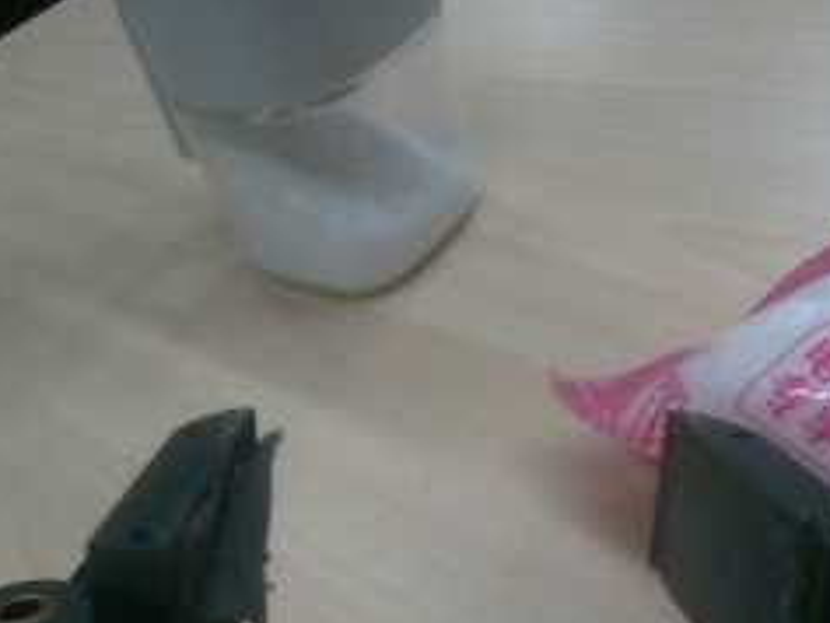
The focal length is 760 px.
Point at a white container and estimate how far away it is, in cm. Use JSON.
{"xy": [313, 110], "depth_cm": 20.0}
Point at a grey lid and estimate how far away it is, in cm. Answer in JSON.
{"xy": [250, 50], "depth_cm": 18.6}
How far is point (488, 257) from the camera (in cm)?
24.3
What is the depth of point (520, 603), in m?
0.16
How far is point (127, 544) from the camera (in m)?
0.07
